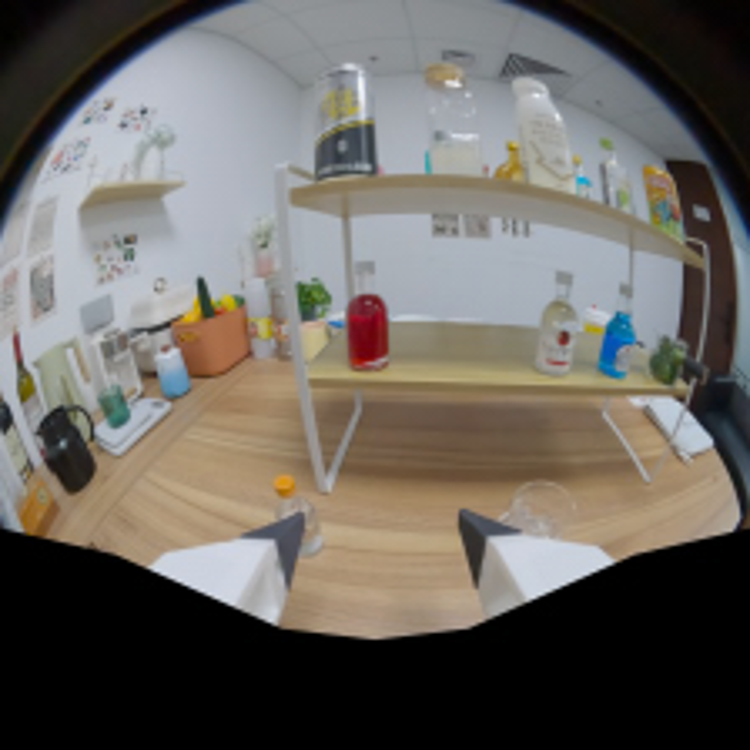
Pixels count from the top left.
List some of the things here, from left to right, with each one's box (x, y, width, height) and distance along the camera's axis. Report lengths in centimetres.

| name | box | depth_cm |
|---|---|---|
| orange storage basket | [171, 305, 80, 70] | 63.1 |
| clear bottle with orange cap | [275, 475, 46, 81] | 23.8 |
| two-tier wooden shelf rack | [275, 164, 435, 328] | 29.6 |
| red liquid bottle | [345, 261, 43, 111] | 25.4 |
| clear glass bowl | [499, 479, 77, 60] | 22.8 |
| clear liquor bottle | [536, 271, 43, 104] | 22.5 |

